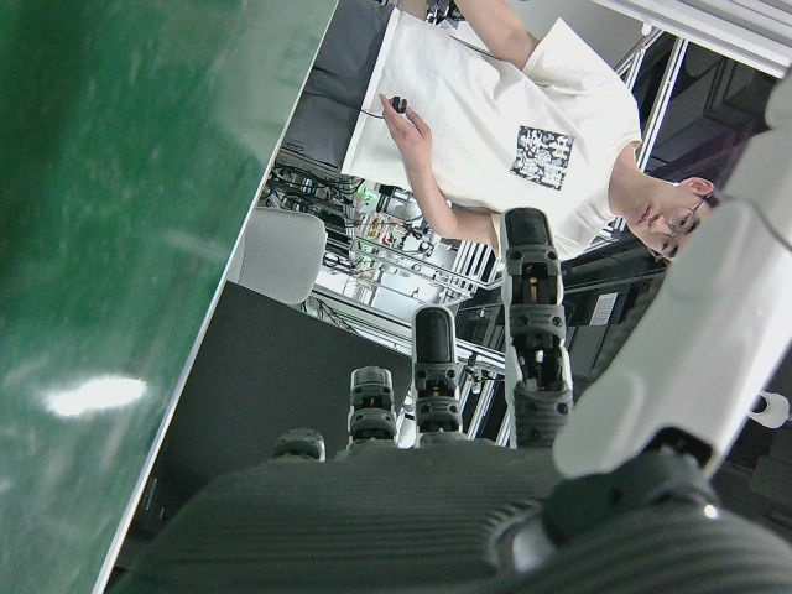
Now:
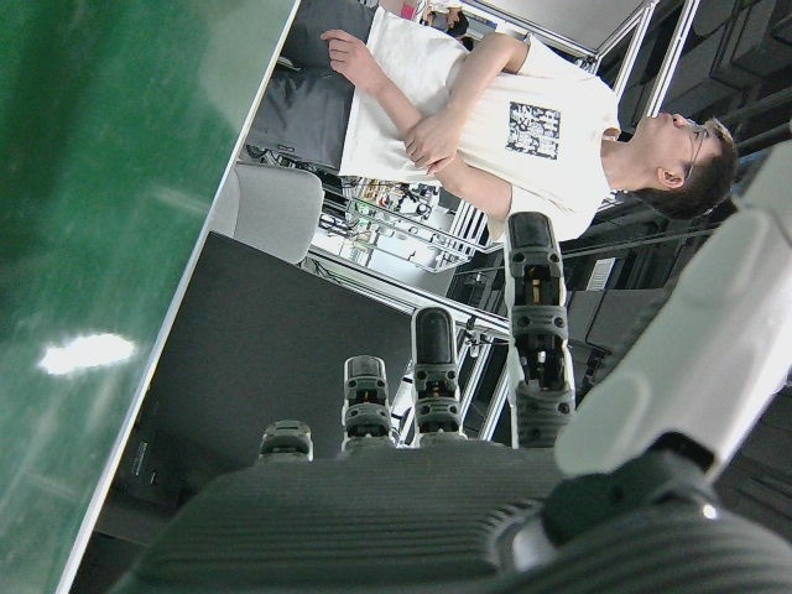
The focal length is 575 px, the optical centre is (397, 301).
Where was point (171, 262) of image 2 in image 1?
[193, 315]
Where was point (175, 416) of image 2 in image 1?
[184, 452]
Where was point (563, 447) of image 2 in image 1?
on the gripper
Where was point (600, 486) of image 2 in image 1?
on the gripper
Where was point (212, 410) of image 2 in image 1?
[220, 446]
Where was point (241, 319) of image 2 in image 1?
[248, 359]
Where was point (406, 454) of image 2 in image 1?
on the gripper
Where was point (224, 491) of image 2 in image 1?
on the gripper
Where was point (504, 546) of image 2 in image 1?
on the gripper
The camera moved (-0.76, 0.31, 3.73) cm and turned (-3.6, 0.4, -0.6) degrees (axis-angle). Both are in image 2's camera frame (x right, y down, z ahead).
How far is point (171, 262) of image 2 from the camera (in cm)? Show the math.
In image 1: (193, 315)
Lens distortion: small
Without the rotation = (193, 315) rotated by (3.6, -0.4, 0.6) degrees = (188, 277)
Parallax in x = 188 - 171 = 17 px
Pixels from centre = 188 - 397 = -209 px
Depth = (focal length * move right - pixels from centre * move ahead) / parallax = (575 * (-0.76) - (-209) * 3.73) / 17 = (-437 - (-779.57)) / 17 = 342.57 / 17 = 20.2 cm
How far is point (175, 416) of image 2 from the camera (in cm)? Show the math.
In image 1: (184, 452)
Lens distortion: small
Without the rotation = (184, 452) rotated by (3.6, -0.4, 0.6) degrees = (181, 412)
Parallax in x = 181 - 175 = 6 px, too small to triangulate
Depth ~ 59.0 cm
